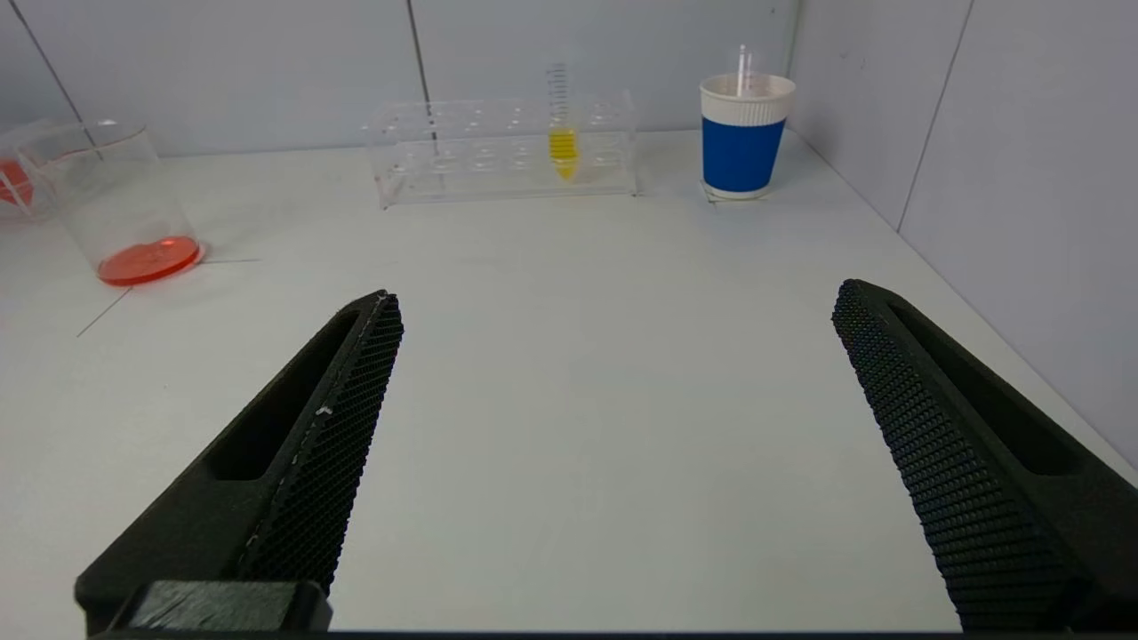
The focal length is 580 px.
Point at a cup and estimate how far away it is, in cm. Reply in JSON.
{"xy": [749, 100], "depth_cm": 45.0}
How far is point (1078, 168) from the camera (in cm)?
29.1
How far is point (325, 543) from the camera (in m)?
0.088
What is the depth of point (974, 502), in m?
0.078
